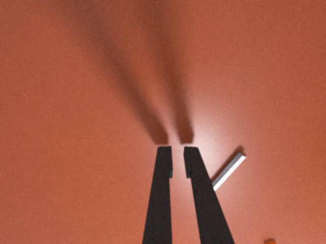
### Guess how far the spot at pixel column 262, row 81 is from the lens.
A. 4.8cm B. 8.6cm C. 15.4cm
B. 8.6cm

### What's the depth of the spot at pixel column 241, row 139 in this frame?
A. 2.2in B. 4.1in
B. 4.1in

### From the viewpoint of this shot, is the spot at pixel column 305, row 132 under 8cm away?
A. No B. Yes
A. No

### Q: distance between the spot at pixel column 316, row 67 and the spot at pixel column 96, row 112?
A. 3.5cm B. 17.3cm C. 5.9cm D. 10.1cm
D. 10.1cm

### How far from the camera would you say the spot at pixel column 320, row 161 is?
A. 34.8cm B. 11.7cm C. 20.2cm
B. 11.7cm

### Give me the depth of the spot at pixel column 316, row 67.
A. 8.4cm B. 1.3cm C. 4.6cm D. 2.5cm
A. 8.4cm

